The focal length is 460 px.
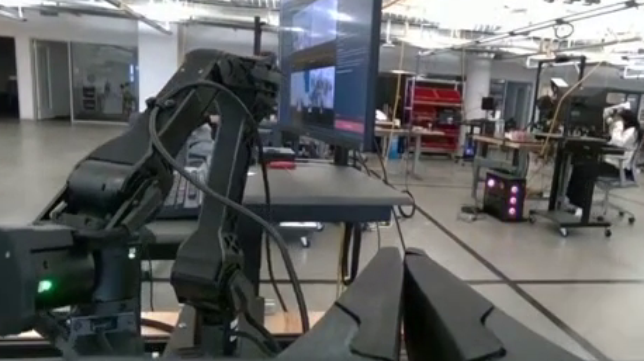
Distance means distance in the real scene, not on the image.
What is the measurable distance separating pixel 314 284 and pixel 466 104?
11.438 feet

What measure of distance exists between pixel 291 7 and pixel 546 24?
189.54 inches

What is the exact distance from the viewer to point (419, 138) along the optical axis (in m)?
5.394

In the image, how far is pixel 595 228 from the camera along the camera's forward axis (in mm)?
4381

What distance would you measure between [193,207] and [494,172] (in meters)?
4.170

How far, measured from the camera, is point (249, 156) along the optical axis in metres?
0.589

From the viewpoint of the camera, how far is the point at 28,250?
0.341m

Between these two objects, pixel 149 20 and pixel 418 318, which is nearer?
pixel 418 318

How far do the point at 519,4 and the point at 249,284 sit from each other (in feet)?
17.812

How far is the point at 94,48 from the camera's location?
539.5 cm

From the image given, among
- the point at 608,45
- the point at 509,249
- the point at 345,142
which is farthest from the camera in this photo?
the point at 608,45

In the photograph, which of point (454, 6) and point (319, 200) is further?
point (454, 6)

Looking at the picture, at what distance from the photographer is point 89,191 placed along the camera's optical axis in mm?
405

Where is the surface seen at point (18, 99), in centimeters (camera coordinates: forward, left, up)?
(550.2, 345.4, 93.1)

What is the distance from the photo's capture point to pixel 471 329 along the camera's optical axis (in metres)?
0.065

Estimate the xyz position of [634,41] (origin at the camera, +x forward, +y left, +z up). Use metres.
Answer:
(5.013, -3.633, 1.620)

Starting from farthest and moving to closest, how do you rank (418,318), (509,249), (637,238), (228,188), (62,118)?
1. (62,118)
2. (637,238)
3. (509,249)
4. (228,188)
5. (418,318)

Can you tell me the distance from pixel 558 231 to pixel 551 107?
1.210 m

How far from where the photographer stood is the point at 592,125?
382.9 centimetres

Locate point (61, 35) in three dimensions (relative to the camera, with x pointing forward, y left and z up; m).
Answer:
(5.411, 2.936, 1.637)

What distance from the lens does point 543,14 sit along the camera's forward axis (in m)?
5.068

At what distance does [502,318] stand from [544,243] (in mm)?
4350

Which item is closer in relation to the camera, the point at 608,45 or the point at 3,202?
the point at 3,202
